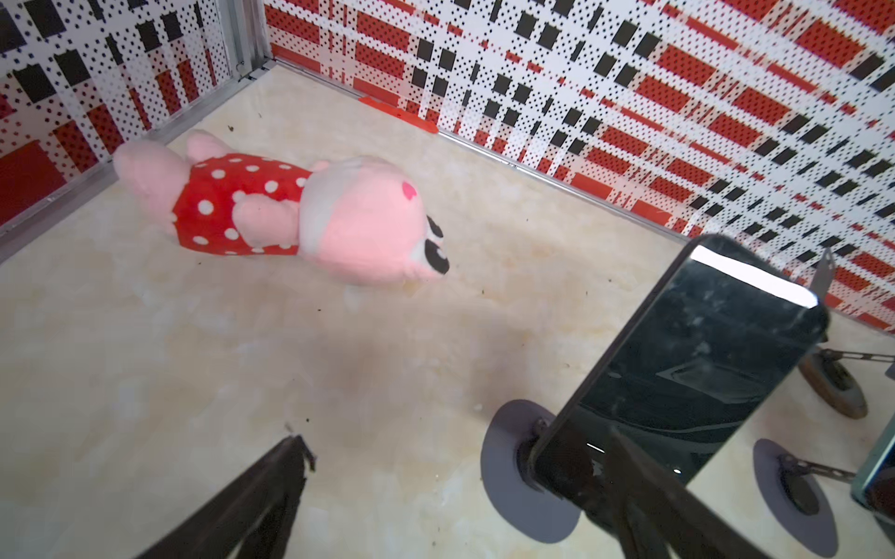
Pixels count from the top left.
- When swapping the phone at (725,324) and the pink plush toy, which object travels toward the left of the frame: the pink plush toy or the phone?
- The phone.
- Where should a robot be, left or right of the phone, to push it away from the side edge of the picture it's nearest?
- Right.
